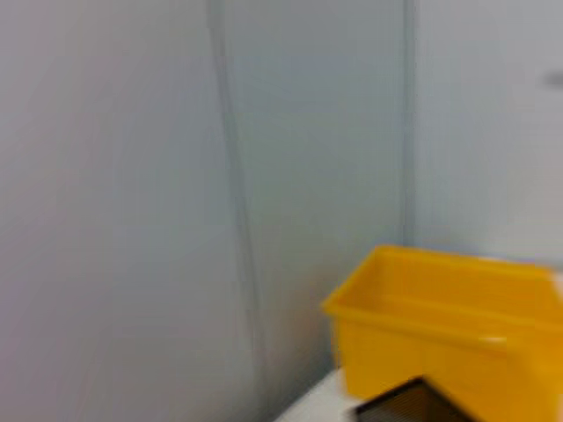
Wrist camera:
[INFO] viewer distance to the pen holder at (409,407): 43.5 centimetres
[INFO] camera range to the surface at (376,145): 73.7 centimetres
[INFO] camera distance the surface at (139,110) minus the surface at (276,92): -12.8 centimetres
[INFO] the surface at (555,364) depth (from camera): 54.4 centimetres
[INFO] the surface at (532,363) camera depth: 44.2 centimetres
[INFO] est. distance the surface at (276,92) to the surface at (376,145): 24.1 centimetres
